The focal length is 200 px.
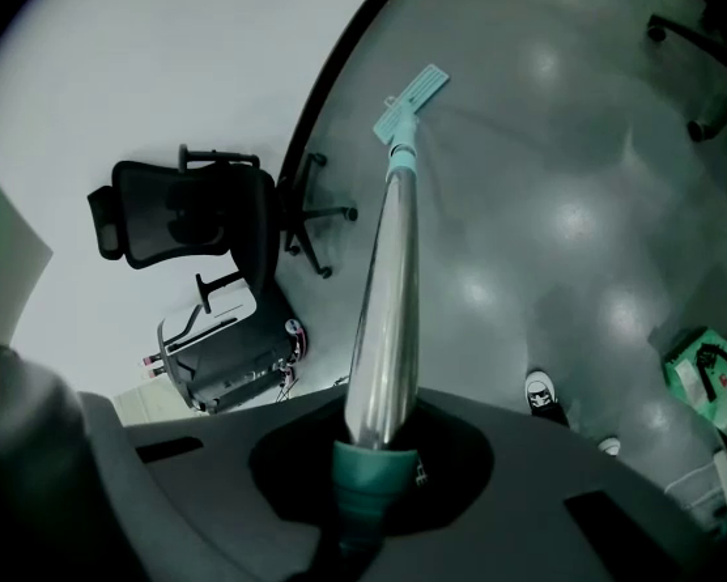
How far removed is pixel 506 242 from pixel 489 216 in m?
0.10

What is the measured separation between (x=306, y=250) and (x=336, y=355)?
2.462 ft

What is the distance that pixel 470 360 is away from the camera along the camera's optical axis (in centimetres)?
70.3

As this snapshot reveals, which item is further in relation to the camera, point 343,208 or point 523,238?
point 343,208

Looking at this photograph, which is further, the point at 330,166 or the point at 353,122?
the point at 330,166

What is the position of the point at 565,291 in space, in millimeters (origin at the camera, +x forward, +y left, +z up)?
(421, -600, -7)

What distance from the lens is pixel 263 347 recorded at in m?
1.39

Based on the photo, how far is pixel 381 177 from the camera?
0.75 m

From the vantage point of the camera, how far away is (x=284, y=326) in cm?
153.7

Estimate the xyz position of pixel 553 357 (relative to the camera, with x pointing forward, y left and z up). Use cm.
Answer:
(47.8, -63.2, -23.5)

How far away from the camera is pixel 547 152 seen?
34.9 cm

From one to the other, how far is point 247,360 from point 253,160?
4.166ft

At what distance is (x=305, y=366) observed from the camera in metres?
1.84

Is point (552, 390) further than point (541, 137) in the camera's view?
Yes

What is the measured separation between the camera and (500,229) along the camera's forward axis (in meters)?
0.52

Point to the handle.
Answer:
[387,273]

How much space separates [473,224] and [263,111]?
43.63 inches

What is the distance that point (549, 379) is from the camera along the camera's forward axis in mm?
477
